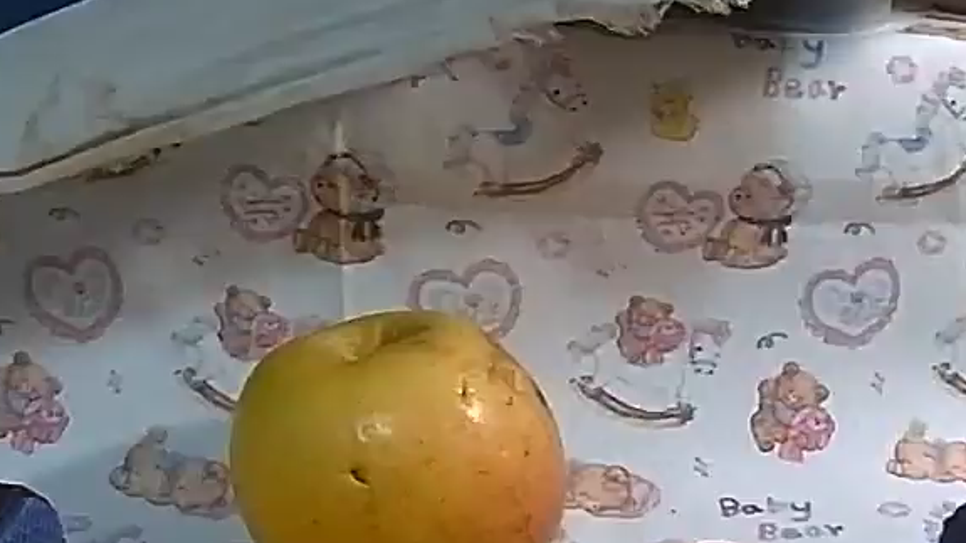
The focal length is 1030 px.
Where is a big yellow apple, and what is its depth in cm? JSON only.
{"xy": [392, 449], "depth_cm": 24.0}
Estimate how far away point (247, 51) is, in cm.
24.8
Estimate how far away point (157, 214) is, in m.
0.322
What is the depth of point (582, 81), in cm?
31.3
